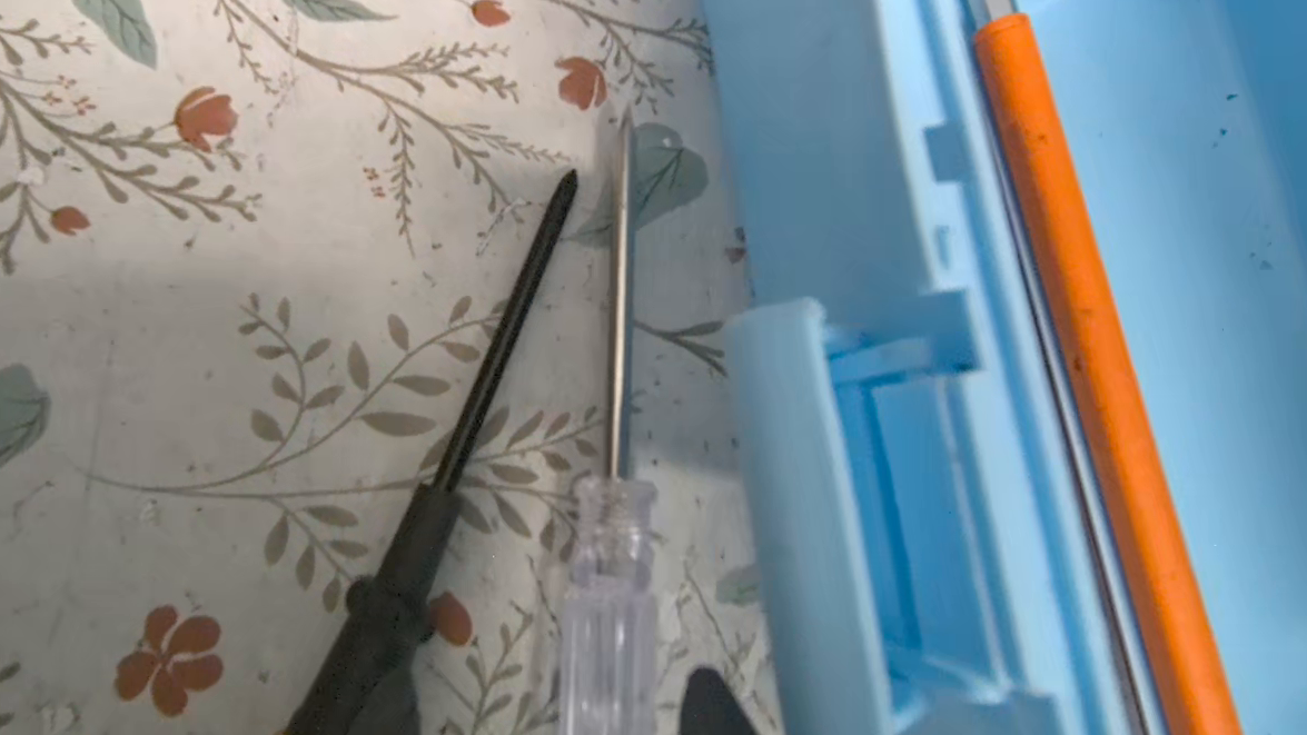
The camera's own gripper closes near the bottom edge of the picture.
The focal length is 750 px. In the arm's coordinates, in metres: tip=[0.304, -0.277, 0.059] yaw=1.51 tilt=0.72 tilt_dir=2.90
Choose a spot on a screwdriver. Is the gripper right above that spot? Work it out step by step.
Screwdriver: at (386, 599)
Spot straight below the gripper: (500, 648)
Error right in the picture ≈ -0.021 m
Error up in the picture ≈ 0.010 m
Picture right, in the arm's axes = (cos(yaw), sin(yaw)) = (cos(1.51), sin(1.51)) = (0.061, 0.998)
Picture up, in the arm's axes = (-sin(yaw), cos(yaw)) = (-0.998, 0.061)
Move = error right * picture right + error up * picture up = -0.021 * (0.061, 0.998) + 0.010 * (-0.998, 0.061) = (-0.011, -0.020) m
Goal = tip + move = (0.304, -0.277) + (-0.011, -0.020) = (0.293, -0.297) m
Distance to move = sqrt((-0.011)^2 + (-0.020)^2) = 0.023 m
Lined up (within 0.02 m)? 0.023 >= 0.02, so no
